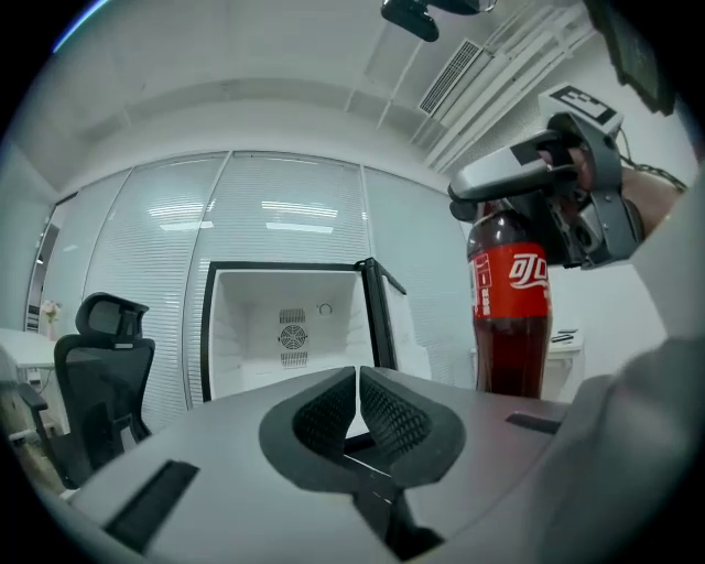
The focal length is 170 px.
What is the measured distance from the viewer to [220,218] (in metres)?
0.816

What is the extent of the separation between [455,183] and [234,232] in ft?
3.532

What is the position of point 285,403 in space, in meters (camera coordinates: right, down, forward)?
(-0.030, 0.054, 0.061)

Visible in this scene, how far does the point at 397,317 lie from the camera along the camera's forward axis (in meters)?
0.517

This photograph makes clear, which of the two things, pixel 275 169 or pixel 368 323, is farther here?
pixel 275 169

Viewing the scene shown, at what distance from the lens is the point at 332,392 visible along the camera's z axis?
0.259 ft

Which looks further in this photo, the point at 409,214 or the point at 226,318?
the point at 409,214

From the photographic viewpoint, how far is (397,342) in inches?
15.77

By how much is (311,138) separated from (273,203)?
845 mm

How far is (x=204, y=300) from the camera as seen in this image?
0.303 m

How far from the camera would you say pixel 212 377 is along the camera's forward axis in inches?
10.07

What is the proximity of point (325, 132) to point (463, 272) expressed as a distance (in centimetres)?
185.1

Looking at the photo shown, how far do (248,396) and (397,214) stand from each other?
4.551 feet

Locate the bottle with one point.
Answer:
(510, 314)

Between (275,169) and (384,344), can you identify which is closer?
(384,344)

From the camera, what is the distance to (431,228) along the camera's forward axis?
4.393 feet

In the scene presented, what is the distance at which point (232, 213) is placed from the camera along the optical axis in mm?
851

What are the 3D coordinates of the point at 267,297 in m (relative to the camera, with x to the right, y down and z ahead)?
(-0.296, 0.053, 0.531)
